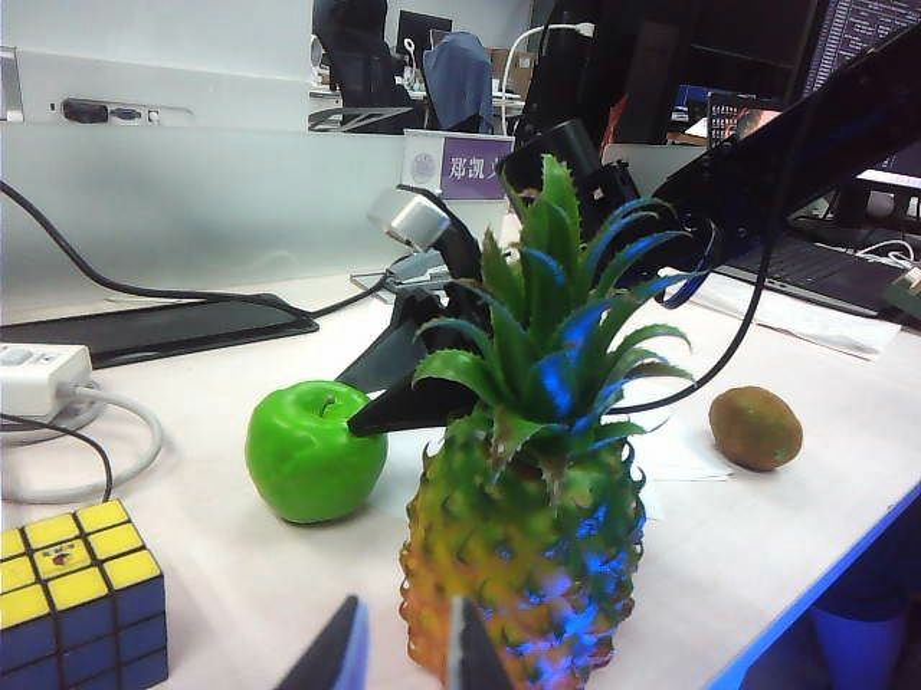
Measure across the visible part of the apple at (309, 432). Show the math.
Physical size ≈ 7.8 cm
Opposite edges: (293, 386), (339, 516)
Size in the image = √((339 − 293)² + (516 − 386)²) = 138 px
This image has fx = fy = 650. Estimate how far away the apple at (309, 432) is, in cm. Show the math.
Depth = focal length × physical size / size in the image = 650 × 7.8 / 138 = 36.7 cm
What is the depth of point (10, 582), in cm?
24.2
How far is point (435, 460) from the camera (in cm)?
26.3
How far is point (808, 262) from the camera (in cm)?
108.4
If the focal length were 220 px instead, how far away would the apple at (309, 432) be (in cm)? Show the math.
Depth = focal length × physical size / size in the image = 220 × 7.8 / 138 = 12.4 cm
